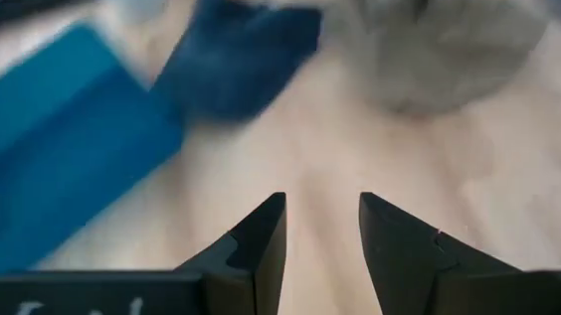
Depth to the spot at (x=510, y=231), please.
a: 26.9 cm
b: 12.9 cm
a
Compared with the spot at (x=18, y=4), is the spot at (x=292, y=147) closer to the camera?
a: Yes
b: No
a
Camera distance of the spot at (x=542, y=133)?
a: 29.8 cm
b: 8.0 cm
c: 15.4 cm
a
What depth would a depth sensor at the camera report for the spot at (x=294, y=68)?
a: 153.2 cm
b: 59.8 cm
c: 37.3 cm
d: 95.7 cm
c
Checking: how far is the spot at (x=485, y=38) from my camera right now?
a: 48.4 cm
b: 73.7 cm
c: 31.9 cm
c
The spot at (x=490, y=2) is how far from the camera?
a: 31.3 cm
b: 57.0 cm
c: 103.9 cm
a
